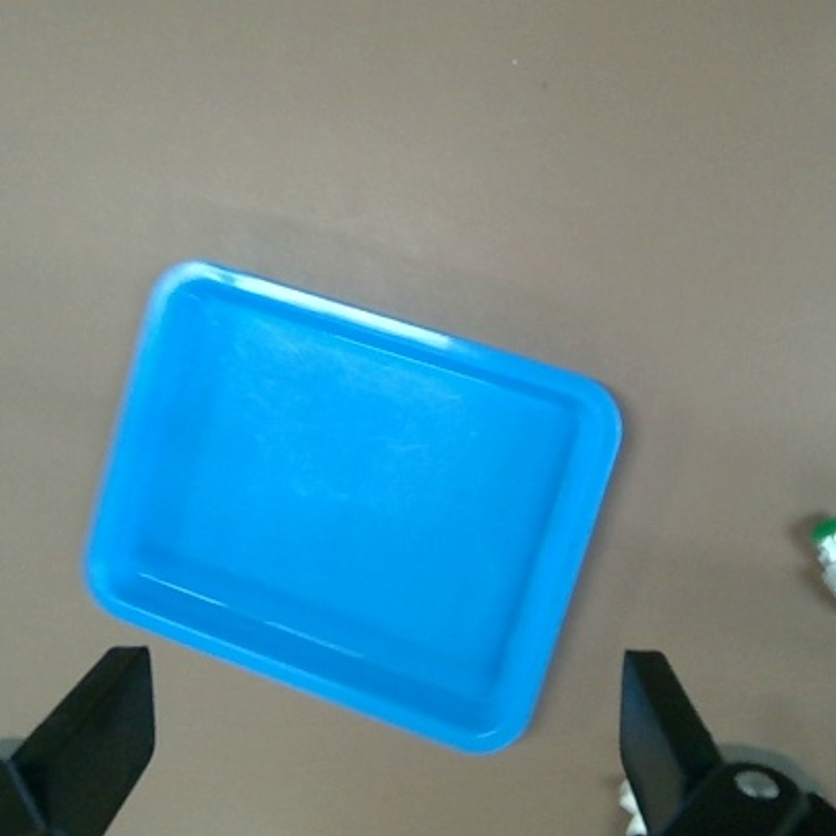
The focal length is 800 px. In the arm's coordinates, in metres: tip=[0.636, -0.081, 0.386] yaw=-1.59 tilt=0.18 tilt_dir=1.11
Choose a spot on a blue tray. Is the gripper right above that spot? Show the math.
Blue tray: at (351, 503)
Spot straight below the gripper: (512, 476)
Gap right in the picture ≈ -0.114 m
Gap up in the picture ≈ -0.019 m
Picture right, in the arm's axes = (cos(yaw), sin(yaw)) = (cos(-1.59), sin(-1.59)) = (-0.019, -1.000)
Picture up, in the arm's axes = (-sin(yaw), cos(yaw)) = (1.000, -0.019)
Move = gap right × picture right + gap up × picture up = -0.114 × (-0.019, -1.000) + (-0.019) × (1.000, -0.019) = (-0.017, 0.114) m
Target = tip + move = (0.636, -0.081) + (-0.017, 0.114) = (0.619, 0.033) m
Length of the move = √((-0.017)² + 0.114²) = 0.115 m
Lined up (within 0.02 m)? 0.115 ≥ 0.02, so no
